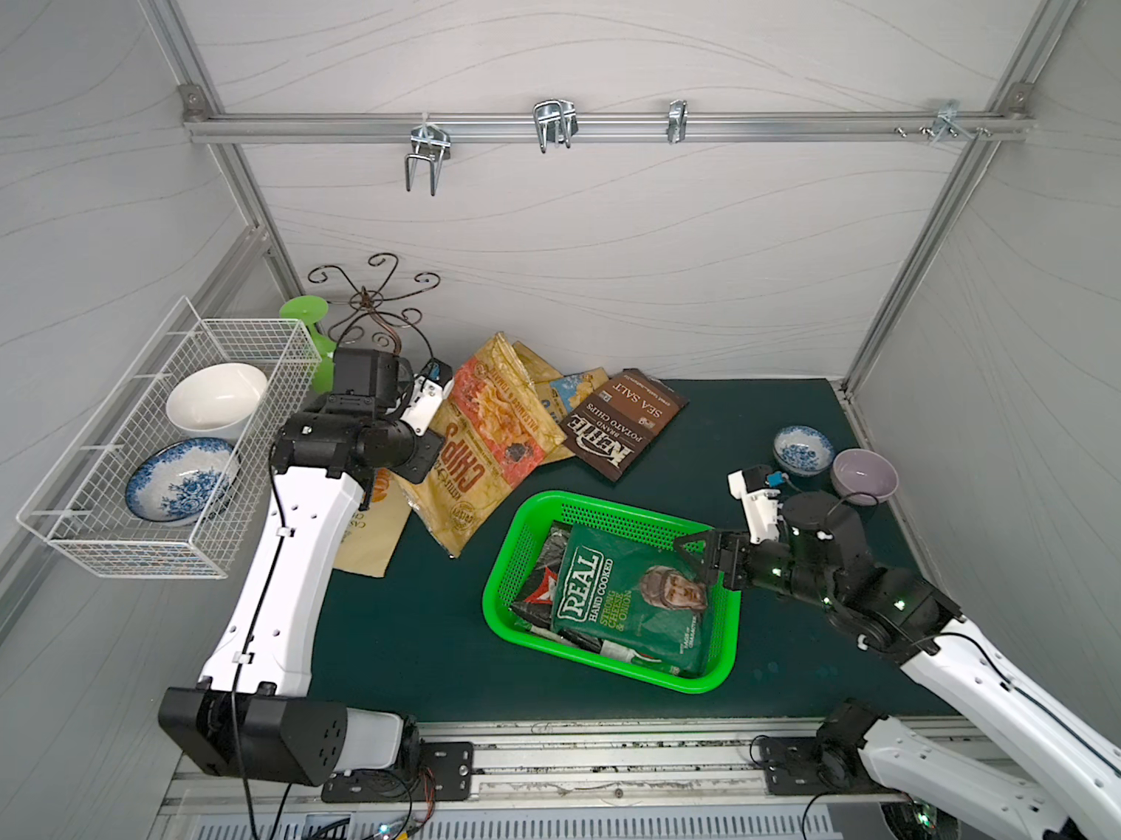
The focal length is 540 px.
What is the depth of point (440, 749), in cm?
76.5
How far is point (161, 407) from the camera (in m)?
0.687
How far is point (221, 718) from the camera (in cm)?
42.8
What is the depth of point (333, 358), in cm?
54.7
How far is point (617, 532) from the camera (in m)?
0.951
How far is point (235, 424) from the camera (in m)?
0.661
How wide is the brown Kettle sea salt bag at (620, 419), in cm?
17.5
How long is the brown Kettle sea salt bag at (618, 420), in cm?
27.9
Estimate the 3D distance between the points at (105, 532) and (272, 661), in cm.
37.9
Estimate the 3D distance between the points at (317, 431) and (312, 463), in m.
0.029
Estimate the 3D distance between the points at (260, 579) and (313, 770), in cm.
15.4
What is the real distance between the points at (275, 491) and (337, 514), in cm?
5.3
